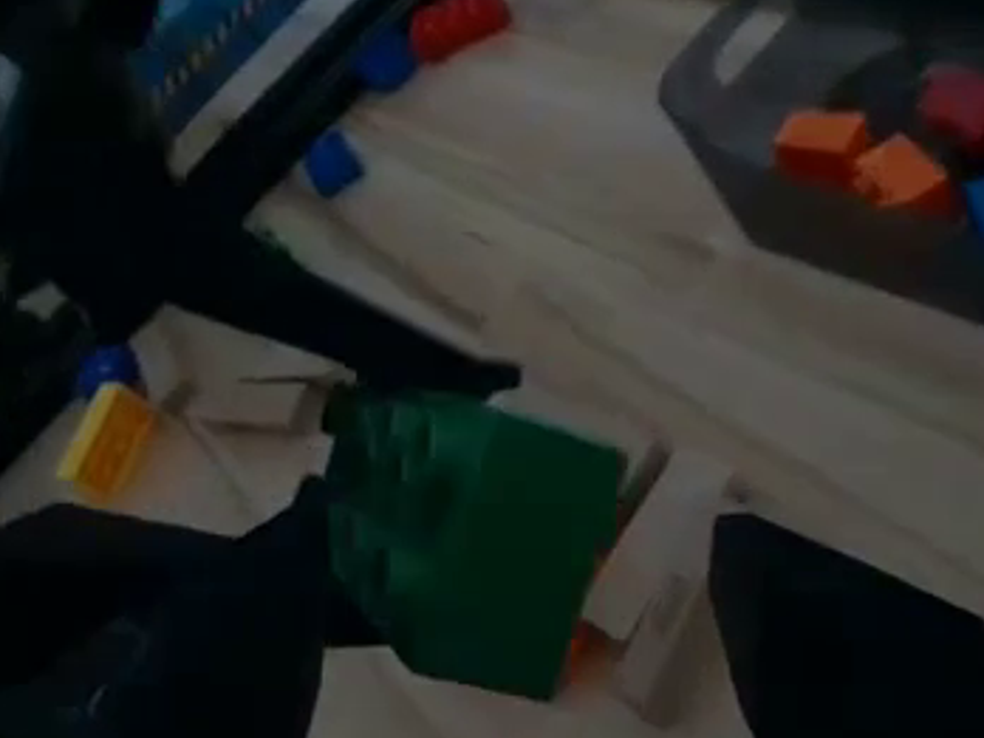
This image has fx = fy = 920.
[request] If the picture were reflected across its vertical centre line, is the orange brick at (903, 182) then to the right or left of the green brick at (476, 493)? Return JSON.
[reply] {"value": "left"}
[request] If the camera faces along -z, as in OpenGL, which would have the larger z coordinate, the orange brick at (903, 182) or the green brick at (476, 493)? Return JSON.
[reply] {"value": "the green brick"}
[request] If the camera faces along -z, as in OpenGL, which would have the smaller z coordinate, the green brick at (476, 493) or the orange brick at (903, 182)? Return JSON.
[reply] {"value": "the orange brick"}
[request] If the green brick at (476, 493) were moved halfway toward the orange brick at (903, 182), would it then be right of the orange brick at (903, 182) in the camera's view? Return JSON.
[reply] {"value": "no"}
[request] If you convert top-origin pixel y to y-up coordinates using y' = height - y, which has the smaller y', the green brick at (476, 493) or the orange brick at (903, 182)? Return JSON.
[reply] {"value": "the green brick"}
